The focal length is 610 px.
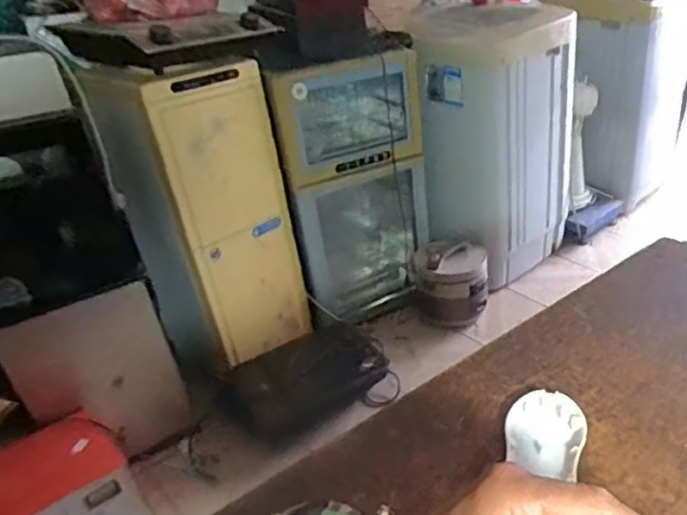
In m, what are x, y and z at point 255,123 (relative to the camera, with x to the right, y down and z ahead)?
(-0.183, -0.306, 1.542)

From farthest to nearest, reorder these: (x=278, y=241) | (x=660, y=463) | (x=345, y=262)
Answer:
(x=345, y=262) → (x=278, y=241) → (x=660, y=463)

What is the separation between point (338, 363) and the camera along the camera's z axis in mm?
1612

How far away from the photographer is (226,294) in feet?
5.347

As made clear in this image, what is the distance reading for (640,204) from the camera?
2507 mm

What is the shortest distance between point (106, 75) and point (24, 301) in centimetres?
48.0

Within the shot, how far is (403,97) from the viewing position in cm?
171.3

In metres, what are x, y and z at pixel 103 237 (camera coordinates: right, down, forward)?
(-0.490, -0.034, 1.477)

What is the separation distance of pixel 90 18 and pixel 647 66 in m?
1.833

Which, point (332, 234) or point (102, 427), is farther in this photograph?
point (332, 234)

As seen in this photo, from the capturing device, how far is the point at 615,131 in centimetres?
232.2

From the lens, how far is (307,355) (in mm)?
1630

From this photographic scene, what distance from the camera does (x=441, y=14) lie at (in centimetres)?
191.4

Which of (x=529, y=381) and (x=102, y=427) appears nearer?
(x=529, y=381)

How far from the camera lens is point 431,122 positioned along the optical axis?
1.803 meters

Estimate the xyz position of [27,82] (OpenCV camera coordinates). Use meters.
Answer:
(-0.475, -0.269, 1.132)

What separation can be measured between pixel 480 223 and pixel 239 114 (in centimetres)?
81.9

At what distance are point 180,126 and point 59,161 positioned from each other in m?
0.236

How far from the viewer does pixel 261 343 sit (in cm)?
176.9

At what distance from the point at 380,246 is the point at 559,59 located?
865 mm

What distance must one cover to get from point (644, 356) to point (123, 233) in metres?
1.228

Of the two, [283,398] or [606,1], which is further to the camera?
[606,1]

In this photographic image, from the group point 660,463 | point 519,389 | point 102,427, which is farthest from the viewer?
point 102,427
